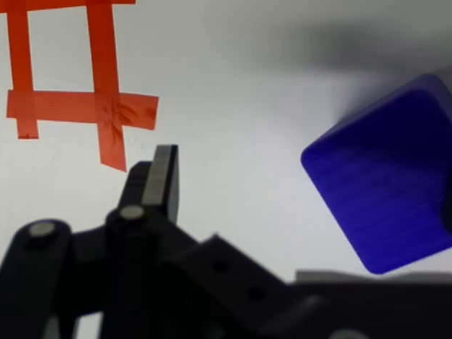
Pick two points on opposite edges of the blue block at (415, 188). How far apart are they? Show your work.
Physical size ≈ 5.1 cm
Opposite edges: (366, 108), (451, 247)
Size in the image = √((451 - 366)² + (247 - 108)²) = 163 px
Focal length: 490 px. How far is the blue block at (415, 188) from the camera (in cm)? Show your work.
Depth = focal length × physical size / size in the image = 490 × 5.1 / 163 = 15.3 cm
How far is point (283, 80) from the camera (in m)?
0.23
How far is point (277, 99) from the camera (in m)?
0.23
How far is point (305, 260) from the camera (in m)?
0.23
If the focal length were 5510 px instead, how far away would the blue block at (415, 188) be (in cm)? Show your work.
Depth = focal length × physical size / size in the image = 5510 × 5.1 / 163 = 172.4 cm
